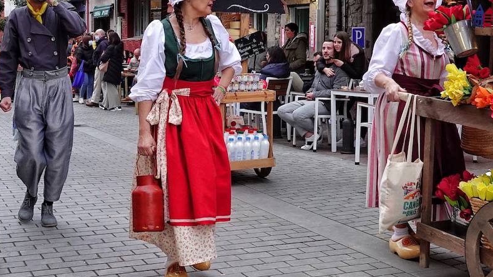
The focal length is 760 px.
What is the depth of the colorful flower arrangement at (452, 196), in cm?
466.2
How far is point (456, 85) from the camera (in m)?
4.316
